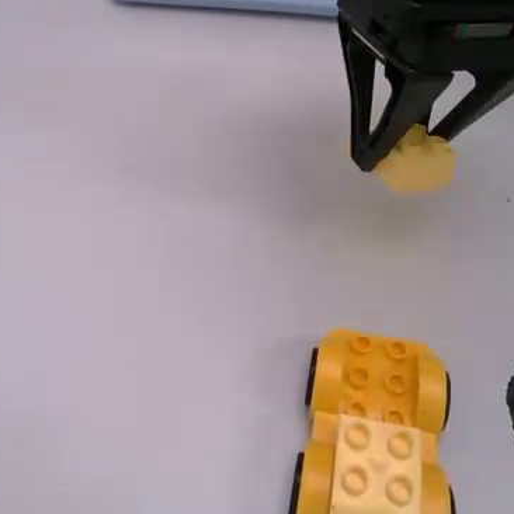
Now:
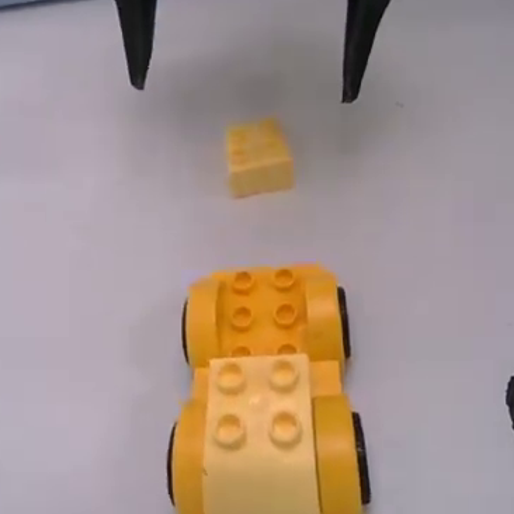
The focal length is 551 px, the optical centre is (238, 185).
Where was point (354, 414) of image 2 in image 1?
[450, 488]
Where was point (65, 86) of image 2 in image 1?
[202, 103]
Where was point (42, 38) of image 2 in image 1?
[182, 47]
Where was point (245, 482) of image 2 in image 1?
out of view
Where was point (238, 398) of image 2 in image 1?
[362, 453]
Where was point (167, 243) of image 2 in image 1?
[289, 284]
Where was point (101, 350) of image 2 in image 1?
[227, 368]
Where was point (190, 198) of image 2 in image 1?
[311, 246]
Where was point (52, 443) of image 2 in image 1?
[183, 439]
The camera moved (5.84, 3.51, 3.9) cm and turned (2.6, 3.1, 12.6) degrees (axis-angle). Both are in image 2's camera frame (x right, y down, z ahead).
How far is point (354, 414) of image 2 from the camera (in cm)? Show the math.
Match in image 1: (450, 488)
Lens distortion: too large to triangulate
Depth by eye ≈ 17.1 cm
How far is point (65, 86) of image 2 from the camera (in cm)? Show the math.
Match in image 1: (202, 103)
Lens distortion: small
With the camera's turn undone = (202, 103) rotated by (-2.6, -3.1, -12.6) degrees = (158, 141)
Disparity in x = 158 − 65 = 93 px
Pixels from centre = 158 − 238 = -80 px
Depth = (focal length × move right − pixels from centre × move ahead) / disparity = (551 × 5.84 − (-80) × 3.9) / 93 = (3217.84 − (-312)) / 93 = 3529.84 / 93 = 38.0 cm
